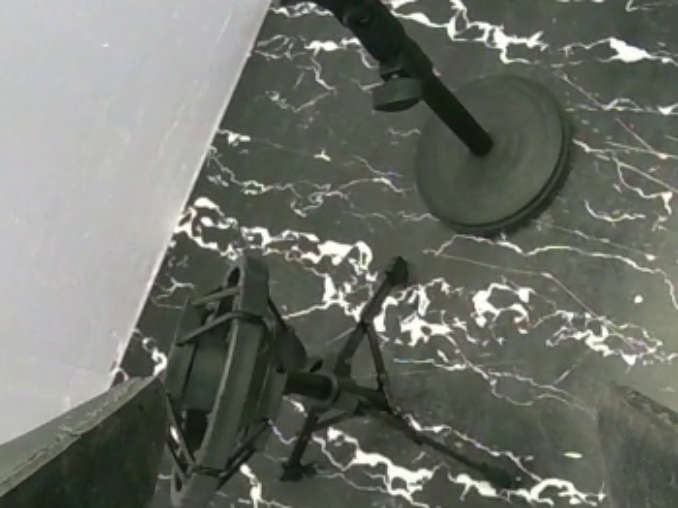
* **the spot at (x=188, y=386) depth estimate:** 0.268 metres.
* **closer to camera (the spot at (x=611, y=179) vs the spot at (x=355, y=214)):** The spot at (x=611, y=179).
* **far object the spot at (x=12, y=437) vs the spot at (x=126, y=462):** The spot at (x=12, y=437).
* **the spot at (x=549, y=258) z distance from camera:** 0.491 metres.
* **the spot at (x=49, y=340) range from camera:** 0.646 metres.
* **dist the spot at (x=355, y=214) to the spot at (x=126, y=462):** 0.469 metres.
